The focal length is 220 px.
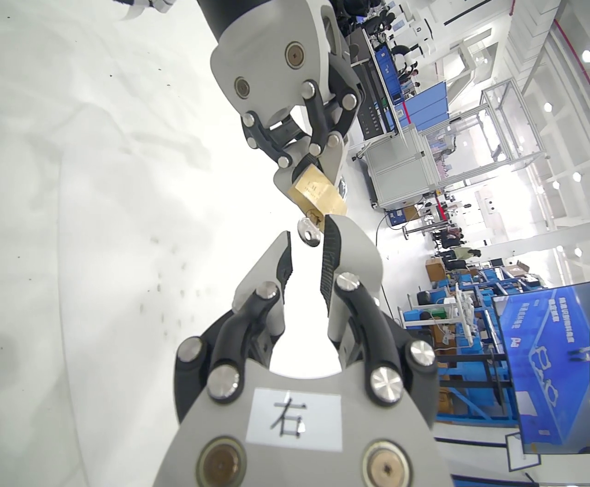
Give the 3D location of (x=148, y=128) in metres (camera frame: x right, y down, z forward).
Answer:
(-0.183, -0.125, 0.254)

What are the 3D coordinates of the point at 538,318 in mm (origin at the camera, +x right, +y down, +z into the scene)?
(1893, 695, 1590)

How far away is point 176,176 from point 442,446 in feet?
12.574

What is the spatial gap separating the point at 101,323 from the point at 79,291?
33mm

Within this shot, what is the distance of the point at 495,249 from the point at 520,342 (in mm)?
5498

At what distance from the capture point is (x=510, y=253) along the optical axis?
5583mm

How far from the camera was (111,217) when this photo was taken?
0.203m

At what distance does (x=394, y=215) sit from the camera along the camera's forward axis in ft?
12.835

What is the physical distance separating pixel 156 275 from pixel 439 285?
6.715 m

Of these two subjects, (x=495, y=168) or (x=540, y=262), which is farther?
(x=540, y=262)

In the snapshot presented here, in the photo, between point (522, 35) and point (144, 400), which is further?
point (522, 35)

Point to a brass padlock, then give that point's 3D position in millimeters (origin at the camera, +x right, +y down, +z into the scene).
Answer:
(317, 192), at (13, -27, 148)

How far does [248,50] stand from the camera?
11.1cm

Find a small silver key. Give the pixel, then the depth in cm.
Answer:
[309,230], 15.2 cm

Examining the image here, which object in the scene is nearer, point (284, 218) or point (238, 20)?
point (238, 20)

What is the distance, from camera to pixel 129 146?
0.759 ft

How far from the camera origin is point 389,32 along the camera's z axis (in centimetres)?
346.1

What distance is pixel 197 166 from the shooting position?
0.962 ft

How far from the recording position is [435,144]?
2.975 meters
